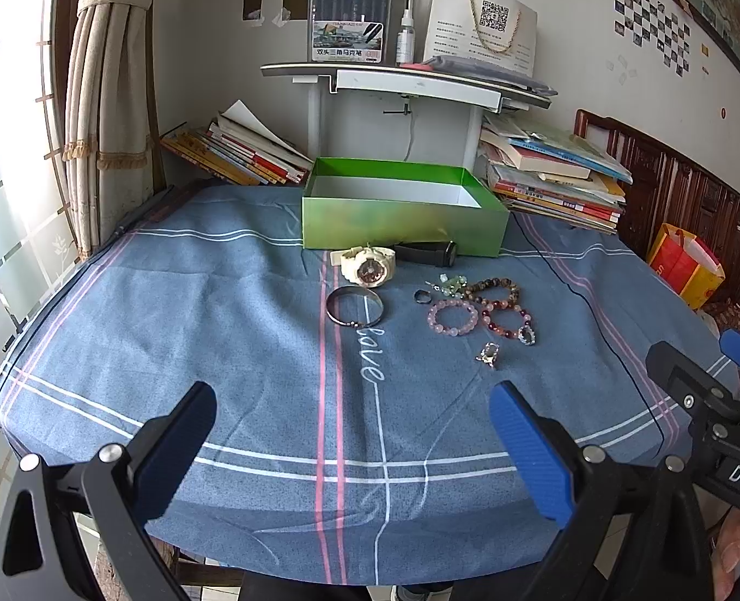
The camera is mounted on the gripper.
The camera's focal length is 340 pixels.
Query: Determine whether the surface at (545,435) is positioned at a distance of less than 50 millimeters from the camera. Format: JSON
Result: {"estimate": false}
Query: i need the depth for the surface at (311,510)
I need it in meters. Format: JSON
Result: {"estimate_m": 0.18}
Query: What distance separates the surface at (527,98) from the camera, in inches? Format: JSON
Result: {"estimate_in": 16}
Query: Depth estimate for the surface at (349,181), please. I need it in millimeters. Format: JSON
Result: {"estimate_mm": 559}
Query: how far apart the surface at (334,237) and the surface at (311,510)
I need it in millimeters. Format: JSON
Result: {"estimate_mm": 319}
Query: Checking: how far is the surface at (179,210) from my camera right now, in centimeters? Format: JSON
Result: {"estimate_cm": 51}
